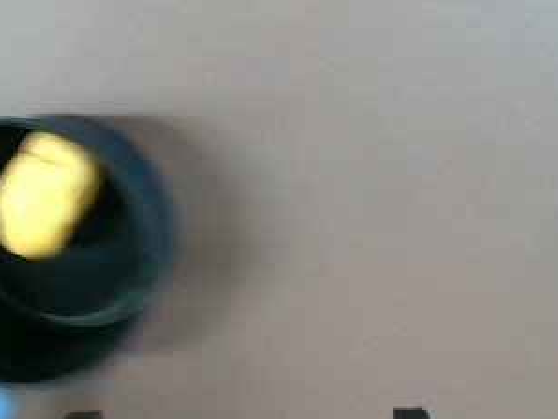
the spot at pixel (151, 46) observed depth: 0.479 meters.
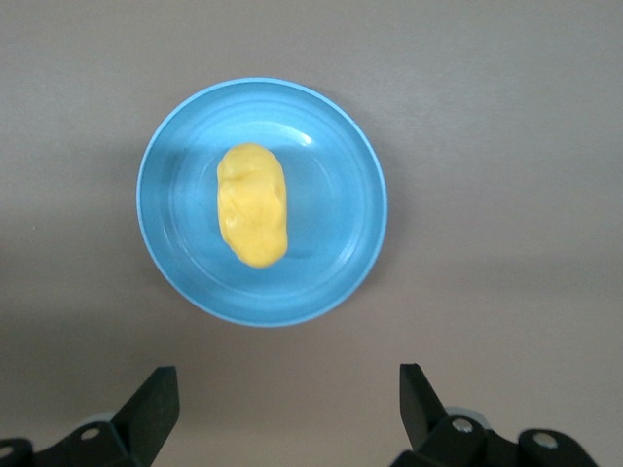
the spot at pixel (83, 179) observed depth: 0.321 meters.
